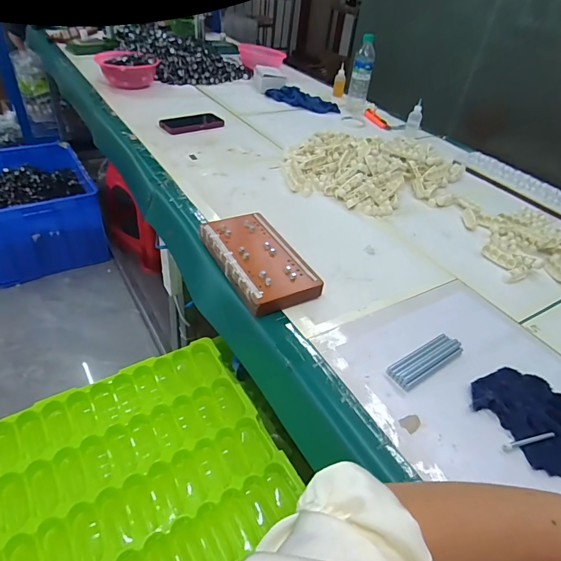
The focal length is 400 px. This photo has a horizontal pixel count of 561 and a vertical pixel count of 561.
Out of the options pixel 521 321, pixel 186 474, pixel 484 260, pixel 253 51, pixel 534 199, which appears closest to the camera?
pixel 186 474

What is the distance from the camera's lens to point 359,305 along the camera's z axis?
2.025 ft

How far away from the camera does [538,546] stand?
0.872ft

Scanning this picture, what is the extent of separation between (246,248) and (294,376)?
227 millimetres

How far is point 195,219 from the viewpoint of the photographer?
2.520ft

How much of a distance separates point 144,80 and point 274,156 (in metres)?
0.632

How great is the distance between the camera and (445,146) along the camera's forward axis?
1180mm

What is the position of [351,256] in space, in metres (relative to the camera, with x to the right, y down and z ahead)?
(0.128, -0.042, 0.719)

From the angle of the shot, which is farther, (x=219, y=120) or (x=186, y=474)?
(x=219, y=120)

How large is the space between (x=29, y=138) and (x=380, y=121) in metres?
2.160

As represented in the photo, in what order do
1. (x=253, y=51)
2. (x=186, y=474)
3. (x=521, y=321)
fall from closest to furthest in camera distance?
1. (x=186, y=474)
2. (x=521, y=321)
3. (x=253, y=51)

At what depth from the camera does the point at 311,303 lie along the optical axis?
611 mm

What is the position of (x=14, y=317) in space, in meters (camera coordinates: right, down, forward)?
(-1.085, 0.152, 1.633)

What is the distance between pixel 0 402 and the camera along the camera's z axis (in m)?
1.347

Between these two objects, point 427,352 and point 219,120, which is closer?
point 427,352

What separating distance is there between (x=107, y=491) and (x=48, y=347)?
1.258 meters

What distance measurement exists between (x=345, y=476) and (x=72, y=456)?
0.406 m

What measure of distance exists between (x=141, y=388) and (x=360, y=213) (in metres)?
0.534

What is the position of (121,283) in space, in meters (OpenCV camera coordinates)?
(-0.700, 0.013, 1.764)

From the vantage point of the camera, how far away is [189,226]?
762 mm

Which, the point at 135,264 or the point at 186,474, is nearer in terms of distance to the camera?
the point at 186,474

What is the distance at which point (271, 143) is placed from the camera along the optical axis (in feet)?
3.536

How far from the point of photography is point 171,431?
571 millimetres
